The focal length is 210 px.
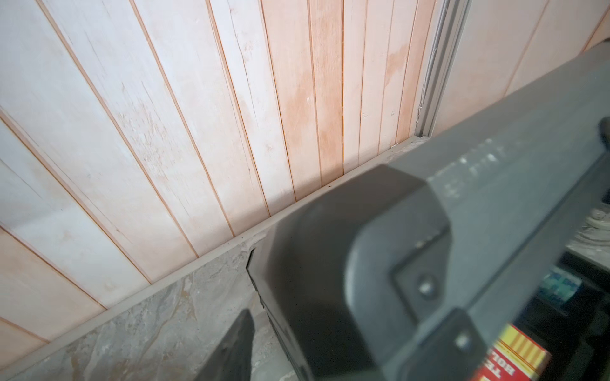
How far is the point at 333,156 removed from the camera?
457 millimetres

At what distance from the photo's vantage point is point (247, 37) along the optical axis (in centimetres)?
27.5

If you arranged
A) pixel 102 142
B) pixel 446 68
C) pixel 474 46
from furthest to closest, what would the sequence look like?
1. pixel 446 68
2. pixel 474 46
3. pixel 102 142

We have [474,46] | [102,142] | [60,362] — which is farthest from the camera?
[474,46]

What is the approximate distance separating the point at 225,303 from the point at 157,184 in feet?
0.577

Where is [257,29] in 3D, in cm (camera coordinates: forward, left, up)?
(27.7, 5.5, 20.1)

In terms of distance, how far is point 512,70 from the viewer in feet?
1.358

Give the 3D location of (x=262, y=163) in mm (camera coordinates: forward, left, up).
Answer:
(366, 65, 49)

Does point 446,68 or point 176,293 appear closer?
point 176,293

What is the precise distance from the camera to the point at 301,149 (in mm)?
404

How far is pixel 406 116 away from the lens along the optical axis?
550mm

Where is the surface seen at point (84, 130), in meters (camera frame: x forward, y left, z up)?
(0.220, 0.222, 0.062)

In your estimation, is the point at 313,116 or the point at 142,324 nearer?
the point at 142,324

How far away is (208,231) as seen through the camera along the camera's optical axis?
0.363m

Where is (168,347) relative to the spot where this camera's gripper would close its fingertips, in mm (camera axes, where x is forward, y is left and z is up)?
(166, 162, -125)

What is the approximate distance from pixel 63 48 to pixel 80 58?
1.1cm

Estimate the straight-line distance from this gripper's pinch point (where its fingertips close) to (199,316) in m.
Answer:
0.252

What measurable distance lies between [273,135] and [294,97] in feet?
0.222

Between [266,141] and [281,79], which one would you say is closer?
[281,79]

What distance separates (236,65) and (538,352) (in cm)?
42.8

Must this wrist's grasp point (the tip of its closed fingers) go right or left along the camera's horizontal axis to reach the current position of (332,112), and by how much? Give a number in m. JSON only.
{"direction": "right", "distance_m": 0.063}

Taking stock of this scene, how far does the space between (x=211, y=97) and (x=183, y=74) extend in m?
0.039

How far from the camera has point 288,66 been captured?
1.056 ft

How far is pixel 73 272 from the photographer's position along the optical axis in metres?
0.267

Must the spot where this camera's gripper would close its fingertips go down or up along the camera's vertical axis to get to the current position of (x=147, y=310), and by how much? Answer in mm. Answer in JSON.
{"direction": "down", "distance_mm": 101}

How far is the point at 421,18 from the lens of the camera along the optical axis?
43.3 cm

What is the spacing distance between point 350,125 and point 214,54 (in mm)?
285
